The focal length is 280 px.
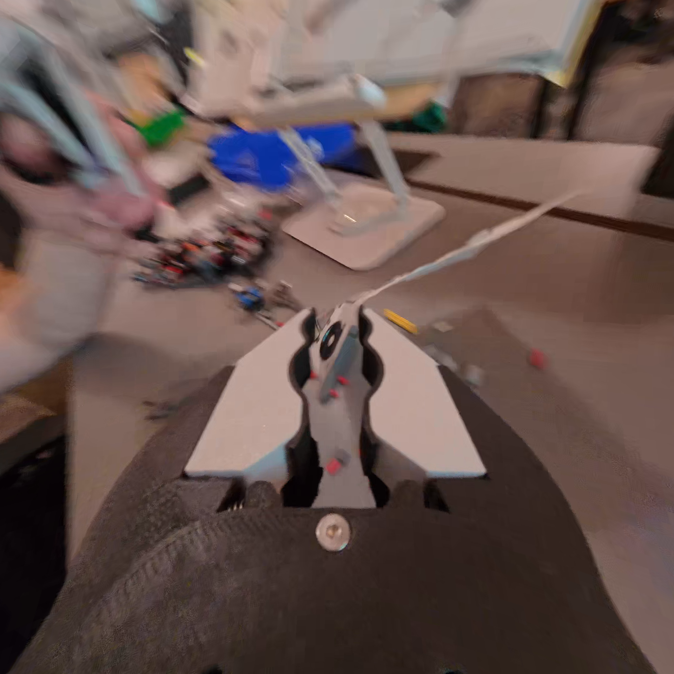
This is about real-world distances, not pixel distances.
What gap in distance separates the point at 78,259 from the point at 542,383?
0.444 meters

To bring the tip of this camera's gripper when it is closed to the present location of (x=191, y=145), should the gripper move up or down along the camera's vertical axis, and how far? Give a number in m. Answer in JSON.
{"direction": "up", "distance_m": 0.967}

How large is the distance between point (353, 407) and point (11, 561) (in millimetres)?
416

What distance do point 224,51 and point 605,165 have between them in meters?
0.539

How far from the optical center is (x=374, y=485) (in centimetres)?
20.8

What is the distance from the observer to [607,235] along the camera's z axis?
0.956ft

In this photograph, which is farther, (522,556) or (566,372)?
(566,372)

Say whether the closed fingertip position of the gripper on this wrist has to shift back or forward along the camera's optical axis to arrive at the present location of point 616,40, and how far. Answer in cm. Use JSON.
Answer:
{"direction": "forward", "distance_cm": 232.4}

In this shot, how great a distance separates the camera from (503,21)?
0.194 m

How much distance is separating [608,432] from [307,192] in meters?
0.589

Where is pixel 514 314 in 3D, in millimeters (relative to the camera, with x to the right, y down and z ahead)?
(166, -22, 265)

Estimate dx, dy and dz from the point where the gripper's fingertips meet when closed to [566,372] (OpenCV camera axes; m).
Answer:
(0.177, 0.042, 0.066)

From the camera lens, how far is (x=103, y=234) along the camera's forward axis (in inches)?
10.36

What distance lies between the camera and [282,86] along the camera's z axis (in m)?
0.307

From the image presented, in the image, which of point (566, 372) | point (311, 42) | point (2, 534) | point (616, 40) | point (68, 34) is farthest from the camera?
point (68, 34)

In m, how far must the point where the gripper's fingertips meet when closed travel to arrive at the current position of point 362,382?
0.129

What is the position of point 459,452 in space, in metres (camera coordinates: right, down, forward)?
(0.029, 0.027, 0.067)

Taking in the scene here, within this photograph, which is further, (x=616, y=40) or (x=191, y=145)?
(x=616, y=40)

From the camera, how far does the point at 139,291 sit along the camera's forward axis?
1.702 feet

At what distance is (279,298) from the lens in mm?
373

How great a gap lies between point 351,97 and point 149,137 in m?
1.809

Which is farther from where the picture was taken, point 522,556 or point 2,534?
point 2,534

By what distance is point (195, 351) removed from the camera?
0.366 m

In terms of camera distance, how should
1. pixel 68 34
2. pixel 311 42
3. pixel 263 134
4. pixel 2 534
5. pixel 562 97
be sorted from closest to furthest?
pixel 311 42 < pixel 2 534 < pixel 263 134 < pixel 562 97 < pixel 68 34

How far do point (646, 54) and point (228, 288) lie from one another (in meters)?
3.930

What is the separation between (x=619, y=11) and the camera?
3.893ft

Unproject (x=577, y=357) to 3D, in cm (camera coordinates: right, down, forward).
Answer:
(19.0, 1.6, 22.3)
